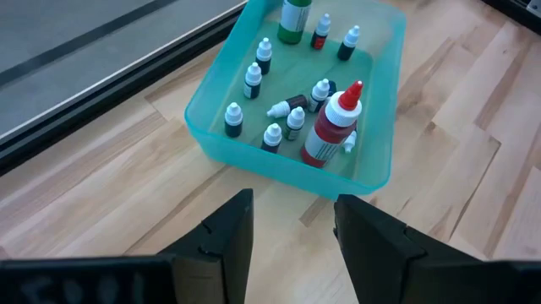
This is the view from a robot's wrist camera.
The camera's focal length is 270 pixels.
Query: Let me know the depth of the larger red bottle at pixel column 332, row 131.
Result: 236 millimeters
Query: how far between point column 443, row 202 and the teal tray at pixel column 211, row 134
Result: 265 millimeters
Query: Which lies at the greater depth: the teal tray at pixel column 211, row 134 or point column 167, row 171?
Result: point column 167, row 171
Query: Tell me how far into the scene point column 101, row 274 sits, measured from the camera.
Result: 35 millimeters
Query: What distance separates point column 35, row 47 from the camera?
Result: 1344 millimeters
